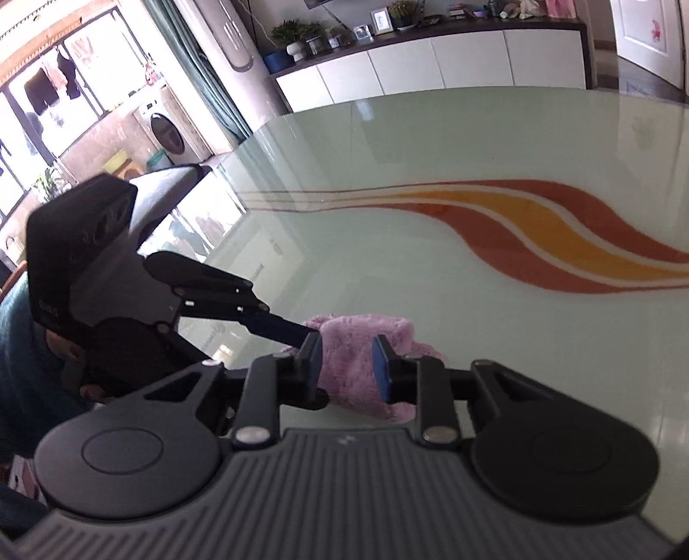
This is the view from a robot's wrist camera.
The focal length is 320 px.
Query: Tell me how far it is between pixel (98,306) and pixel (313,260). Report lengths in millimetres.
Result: Around 241 millimetres.
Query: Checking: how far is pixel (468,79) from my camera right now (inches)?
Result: I'd say 54.2 inches.
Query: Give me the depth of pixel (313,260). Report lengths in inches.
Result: I'd estimate 13.8 inches.
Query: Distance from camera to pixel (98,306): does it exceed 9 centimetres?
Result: yes
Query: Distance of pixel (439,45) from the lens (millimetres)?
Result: Approximately 1304 millimetres.
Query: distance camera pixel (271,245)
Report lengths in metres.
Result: Roughly 0.403 metres from the viewpoint.
